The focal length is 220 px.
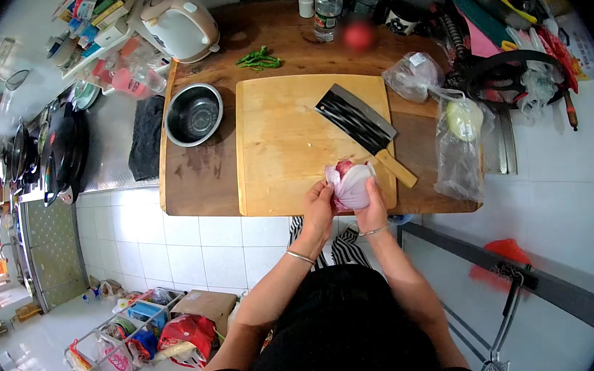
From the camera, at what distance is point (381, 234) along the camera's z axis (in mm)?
388

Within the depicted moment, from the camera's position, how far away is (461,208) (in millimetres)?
533

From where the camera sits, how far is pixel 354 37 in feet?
1.778

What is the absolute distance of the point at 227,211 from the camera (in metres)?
0.537

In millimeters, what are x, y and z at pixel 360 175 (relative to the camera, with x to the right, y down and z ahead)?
(116, -19, 396)

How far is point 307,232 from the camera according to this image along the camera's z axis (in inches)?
14.91

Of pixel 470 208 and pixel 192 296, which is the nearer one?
pixel 470 208

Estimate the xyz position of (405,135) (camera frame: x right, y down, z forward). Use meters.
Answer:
(0.287, -0.135, 0.533)

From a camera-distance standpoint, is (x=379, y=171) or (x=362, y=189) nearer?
(x=362, y=189)

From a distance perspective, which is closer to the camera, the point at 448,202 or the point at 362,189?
the point at 362,189

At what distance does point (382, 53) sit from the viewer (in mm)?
546

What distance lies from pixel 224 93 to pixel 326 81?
10.54 inches

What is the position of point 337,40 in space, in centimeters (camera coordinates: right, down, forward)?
(11.9, -42.0, 54.2)

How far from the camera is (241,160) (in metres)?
0.515

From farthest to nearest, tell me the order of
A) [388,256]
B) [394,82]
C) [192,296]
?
[192,296] → [394,82] → [388,256]

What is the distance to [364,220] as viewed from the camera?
0.417 meters

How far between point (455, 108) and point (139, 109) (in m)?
0.947

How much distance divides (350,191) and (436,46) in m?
0.638

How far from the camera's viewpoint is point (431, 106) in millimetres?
527

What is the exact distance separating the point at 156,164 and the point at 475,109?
0.936m

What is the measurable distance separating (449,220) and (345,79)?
96.6cm

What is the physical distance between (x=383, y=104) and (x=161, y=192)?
2.075 feet

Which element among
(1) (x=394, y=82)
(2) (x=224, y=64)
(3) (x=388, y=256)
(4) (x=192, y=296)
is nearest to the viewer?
(3) (x=388, y=256)
